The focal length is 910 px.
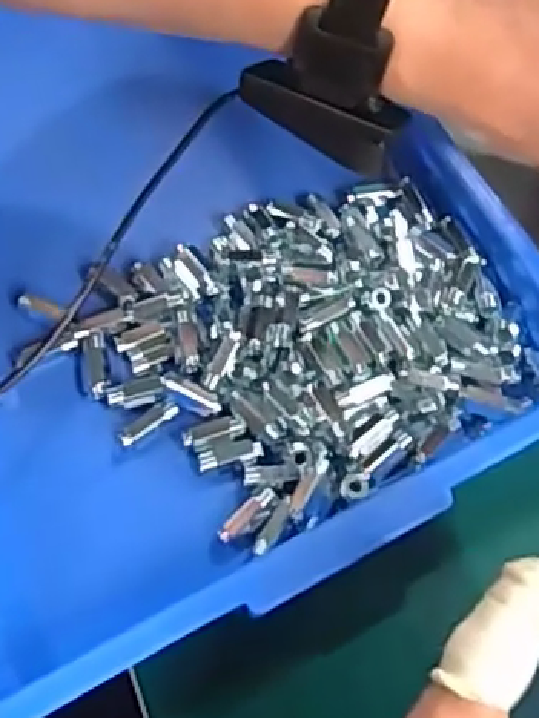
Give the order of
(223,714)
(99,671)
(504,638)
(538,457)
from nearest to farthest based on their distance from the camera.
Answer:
(504,638) → (99,671) → (223,714) → (538,457)

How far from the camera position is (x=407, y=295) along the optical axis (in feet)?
1.391

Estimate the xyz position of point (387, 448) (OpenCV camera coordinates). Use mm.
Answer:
(51, 36, 402)

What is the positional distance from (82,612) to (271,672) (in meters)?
0.078

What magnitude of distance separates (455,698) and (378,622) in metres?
0.124

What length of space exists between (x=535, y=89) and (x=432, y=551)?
0.674 feet

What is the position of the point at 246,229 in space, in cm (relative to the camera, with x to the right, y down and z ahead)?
(-1.1, -6.6, 45.3)

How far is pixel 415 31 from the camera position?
1.023 feet

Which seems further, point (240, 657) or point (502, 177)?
point (502, 177)

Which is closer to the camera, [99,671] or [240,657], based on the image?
[99,671]

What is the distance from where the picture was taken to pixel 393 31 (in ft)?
1.022

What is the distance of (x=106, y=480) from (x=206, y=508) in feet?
0.145

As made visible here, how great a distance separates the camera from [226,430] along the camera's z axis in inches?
16.25

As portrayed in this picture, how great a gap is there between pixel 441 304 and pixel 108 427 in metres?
0.160

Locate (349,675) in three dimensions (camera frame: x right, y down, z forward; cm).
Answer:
(3.3, 12.1, 38.7)

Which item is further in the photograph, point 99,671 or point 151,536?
point 151,536

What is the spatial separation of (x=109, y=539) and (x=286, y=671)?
0.088m

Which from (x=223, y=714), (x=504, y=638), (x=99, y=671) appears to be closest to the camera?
(x=504, y=638)

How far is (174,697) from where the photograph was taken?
387mm

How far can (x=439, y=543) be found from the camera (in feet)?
1.356

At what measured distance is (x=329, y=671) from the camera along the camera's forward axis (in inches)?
15.31

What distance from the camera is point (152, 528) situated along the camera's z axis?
0.404 meters

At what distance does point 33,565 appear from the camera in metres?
0.396
